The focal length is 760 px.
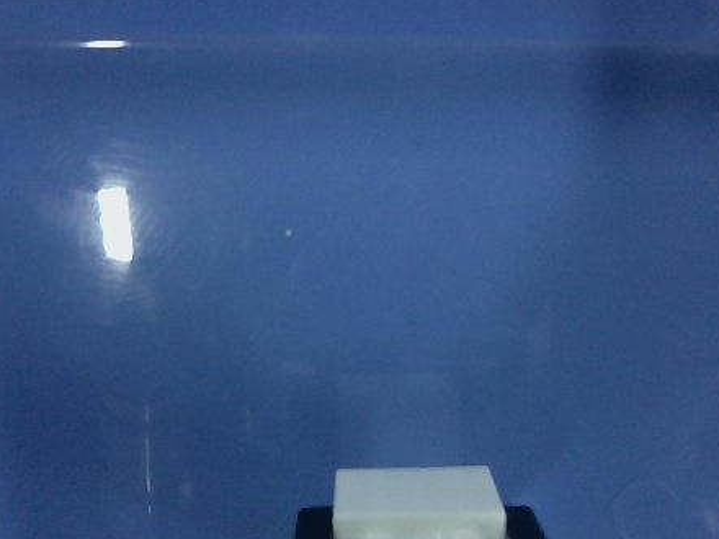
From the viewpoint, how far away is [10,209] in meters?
0.164

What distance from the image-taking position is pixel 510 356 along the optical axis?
172 mm

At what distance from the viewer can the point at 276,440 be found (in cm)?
17.5

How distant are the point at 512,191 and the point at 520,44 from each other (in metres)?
0.031

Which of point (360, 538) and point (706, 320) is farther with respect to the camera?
point (706, 320)

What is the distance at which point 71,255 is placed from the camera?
166 millimetres

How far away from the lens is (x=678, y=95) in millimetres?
162

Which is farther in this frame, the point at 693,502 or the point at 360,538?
the point at 693,502

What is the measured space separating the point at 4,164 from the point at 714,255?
0.513 ft

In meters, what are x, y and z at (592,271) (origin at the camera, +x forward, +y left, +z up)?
(0.169, -0.052, -0.001)

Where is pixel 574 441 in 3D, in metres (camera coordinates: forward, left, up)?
(0.176, -0.050, -0.040)

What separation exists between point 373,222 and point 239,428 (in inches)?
2.23

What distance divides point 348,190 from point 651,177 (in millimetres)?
66

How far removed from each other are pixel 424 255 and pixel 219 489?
0.073 metres

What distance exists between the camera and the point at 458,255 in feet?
0.551

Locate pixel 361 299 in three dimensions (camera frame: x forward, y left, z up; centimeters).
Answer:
(16.9, -0.1, -0.7)

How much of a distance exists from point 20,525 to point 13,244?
68mm

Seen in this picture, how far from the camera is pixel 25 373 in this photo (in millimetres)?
171

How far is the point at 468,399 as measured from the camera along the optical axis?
6.85 inches

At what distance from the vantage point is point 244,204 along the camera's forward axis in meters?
0.165
